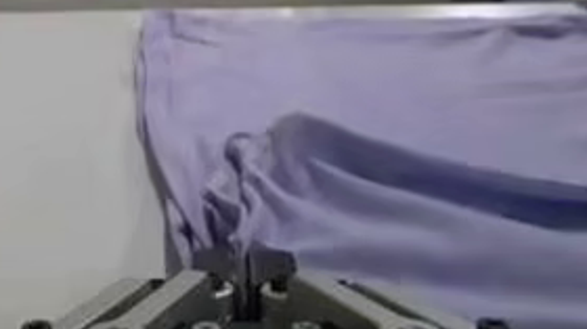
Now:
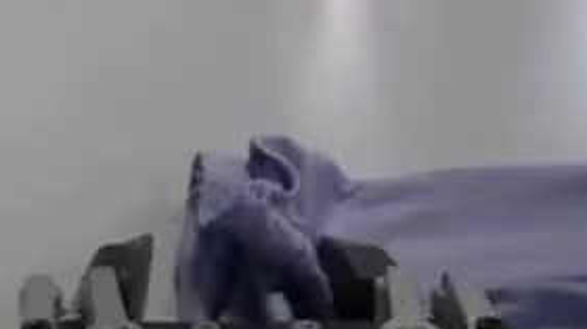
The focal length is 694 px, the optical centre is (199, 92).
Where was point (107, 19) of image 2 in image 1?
[15, 75]
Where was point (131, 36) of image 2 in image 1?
[46, 96]
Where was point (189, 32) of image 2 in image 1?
[114, 90]
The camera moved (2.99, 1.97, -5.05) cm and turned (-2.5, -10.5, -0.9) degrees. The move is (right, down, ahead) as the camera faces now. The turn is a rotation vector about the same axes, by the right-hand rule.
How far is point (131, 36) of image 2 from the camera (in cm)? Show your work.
Match in image 1: (46, 96)
Lens distortion: small
Corrected for the turn = (46, 96) rotated by (2.5, 10.5, 0.9) degrees = (176, 65)
Shift in x = 176 - 131 = 45 px
Pixels from centre = 176 - 199 = -23 px
Depth = (focal length · move right - pixels from centre · move ahead) / shift = (694 · 2.99 - (-23) · (-5.05)) / 45 = (2075.06 - 116.15) / 45 = 1958.91 / 45 = 43.5 cm
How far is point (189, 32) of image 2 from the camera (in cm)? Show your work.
Match in image 1: (114, 90)
Lens distortion: small
Corrected for the turn = (114, 90) rotated by (2.5, 10.5, 0.9) degrees = (242, 59)
Shift in x = 242 - 189 = 53 px
Pixels from centre = 242 - 199 = 43 px
Depth = (focal length · move right - pixels from centre · move ahead) / shift = (694 · 2.99 - 43 · (-5.05)) / 53 = (2075.06 - (-217.15)) / 53 = 2292.21 / 53 = 43.2 cm
